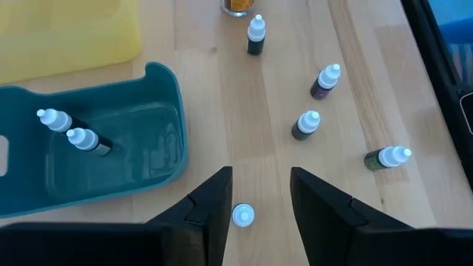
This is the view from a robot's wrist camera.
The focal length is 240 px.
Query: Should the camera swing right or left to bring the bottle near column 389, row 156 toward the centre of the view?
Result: right
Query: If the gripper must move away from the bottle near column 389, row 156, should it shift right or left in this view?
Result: left
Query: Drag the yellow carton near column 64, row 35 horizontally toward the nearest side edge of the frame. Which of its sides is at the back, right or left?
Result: right
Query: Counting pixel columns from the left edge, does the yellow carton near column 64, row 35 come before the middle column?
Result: yes
